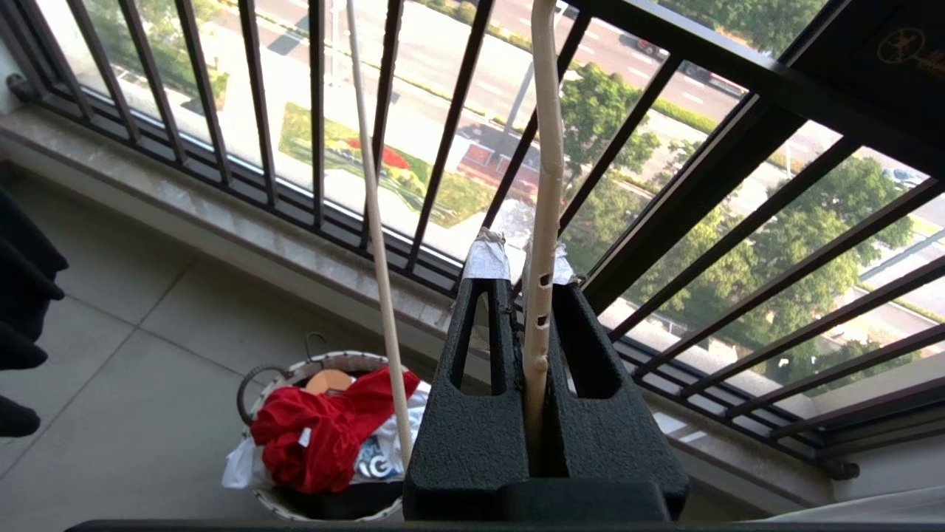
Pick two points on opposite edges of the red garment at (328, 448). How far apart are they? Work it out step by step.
Actual size ≈ 18.8 cm
Edges: (318, 394), (337, 492)
Apparent size = √((337 - 318)² + (492 - 394)²) = 100 px
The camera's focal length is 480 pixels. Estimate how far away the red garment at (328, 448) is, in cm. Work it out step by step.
Depth = focal length × actual size / apparent size = 480 × 18.8 / 100 = 90.2 cm
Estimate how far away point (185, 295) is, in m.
1.342
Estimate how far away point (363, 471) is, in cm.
93.9
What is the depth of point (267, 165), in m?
1.071
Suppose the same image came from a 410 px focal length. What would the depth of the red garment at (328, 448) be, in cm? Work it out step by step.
Depth = focal length × actual size / apparent size = 410 × 18.8 / 100 = 77.1 cm
